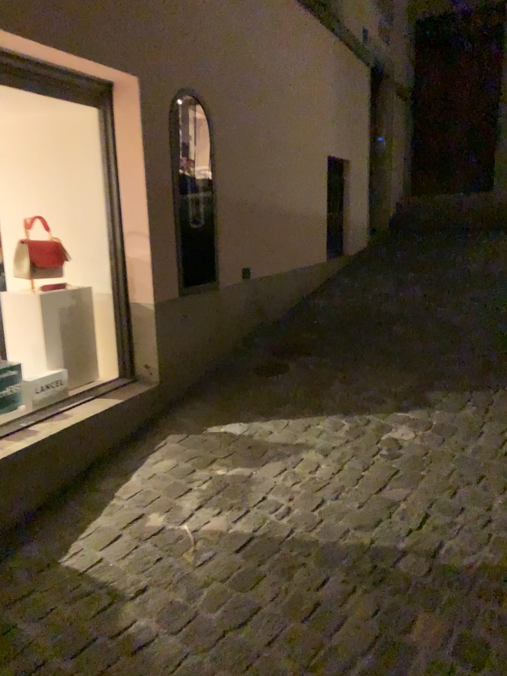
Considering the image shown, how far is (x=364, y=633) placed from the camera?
1479 mm

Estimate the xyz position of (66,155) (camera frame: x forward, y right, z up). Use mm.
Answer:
(2891, -968, 908)

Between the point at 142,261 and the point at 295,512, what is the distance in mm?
1449

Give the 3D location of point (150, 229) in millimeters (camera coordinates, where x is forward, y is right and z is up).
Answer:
(2777, -508, 503)

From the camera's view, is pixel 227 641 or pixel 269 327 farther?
pixel 269 327

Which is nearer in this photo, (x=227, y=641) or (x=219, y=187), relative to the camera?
(x=227, y=641)

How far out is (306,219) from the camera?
4.78 m

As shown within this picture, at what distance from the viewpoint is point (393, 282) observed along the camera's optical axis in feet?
16.0

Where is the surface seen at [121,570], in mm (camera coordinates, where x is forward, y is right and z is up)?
(1784, -420, -769)

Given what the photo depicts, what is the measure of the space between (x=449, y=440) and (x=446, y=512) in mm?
498

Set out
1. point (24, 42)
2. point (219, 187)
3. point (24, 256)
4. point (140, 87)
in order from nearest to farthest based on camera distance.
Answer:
1. point (24, 42)
2. point (140, 87)
3. point (24, 256)
4. point (219, 187)

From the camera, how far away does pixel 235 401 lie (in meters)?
2.91

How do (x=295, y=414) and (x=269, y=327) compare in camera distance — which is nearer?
(x=295, y=414)

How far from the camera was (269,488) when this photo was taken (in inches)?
84.8

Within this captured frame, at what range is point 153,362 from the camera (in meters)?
2.90

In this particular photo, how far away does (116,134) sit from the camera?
2.64 meters

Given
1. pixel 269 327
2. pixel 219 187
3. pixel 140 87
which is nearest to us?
pixel 140 87

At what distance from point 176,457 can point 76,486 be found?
0.43 meters

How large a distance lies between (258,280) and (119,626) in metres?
2.76

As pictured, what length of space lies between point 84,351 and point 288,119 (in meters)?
2.52

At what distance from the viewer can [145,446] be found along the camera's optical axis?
2.55 m

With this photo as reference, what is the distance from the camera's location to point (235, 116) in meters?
3.52

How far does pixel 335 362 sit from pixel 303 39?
2833 mm
